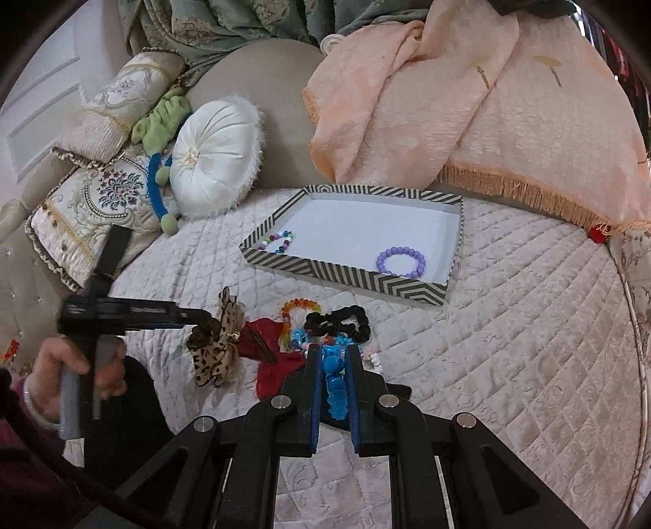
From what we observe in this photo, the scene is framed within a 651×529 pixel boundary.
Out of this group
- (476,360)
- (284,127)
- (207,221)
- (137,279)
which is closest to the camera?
(476,360)

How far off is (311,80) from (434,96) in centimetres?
30.7

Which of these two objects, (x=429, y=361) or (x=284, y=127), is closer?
(x=429, y=361)

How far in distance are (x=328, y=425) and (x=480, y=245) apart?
0.327 m

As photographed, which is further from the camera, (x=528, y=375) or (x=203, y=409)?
(x=203, y=409)

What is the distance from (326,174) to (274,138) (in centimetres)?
21.2

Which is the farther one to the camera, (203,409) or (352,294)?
(352,294)

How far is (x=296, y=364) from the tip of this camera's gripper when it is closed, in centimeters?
11.8

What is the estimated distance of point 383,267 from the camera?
0.333m

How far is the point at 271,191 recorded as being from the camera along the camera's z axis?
699 mm

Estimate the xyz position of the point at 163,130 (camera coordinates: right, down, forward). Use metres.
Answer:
(-0.621, -0.597, 0.657)

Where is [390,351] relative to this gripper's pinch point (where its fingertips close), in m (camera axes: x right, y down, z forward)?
(0.065, 0.029, 0.122)

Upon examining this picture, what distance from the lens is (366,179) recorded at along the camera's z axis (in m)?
0.520

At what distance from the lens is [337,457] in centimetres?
18.2

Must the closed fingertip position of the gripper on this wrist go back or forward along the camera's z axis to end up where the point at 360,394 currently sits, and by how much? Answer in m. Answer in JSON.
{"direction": "back", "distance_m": 0.050}

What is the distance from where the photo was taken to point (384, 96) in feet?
1.311

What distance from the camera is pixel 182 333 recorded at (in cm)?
33.5

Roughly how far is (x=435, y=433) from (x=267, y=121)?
76.2 centimetres

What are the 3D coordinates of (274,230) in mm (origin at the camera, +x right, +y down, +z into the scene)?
(-102, -112, 467)

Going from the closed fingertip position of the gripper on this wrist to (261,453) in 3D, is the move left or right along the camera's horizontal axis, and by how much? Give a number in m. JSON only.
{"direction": "left", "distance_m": 0.018}

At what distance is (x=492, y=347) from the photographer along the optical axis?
0.722 ft

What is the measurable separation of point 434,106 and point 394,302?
1.250ft

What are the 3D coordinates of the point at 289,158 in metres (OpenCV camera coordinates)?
(-0.109, -0.367, 0.638)

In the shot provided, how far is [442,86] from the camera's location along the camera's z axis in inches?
12.70

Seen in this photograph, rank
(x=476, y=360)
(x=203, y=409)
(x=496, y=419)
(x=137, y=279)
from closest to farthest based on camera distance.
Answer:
(x=496, y=419) → (x=476, y=360) → (x=203, y=409) → (x=137, y=279)

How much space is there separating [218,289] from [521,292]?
17.88 inches

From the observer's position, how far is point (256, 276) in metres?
0.396
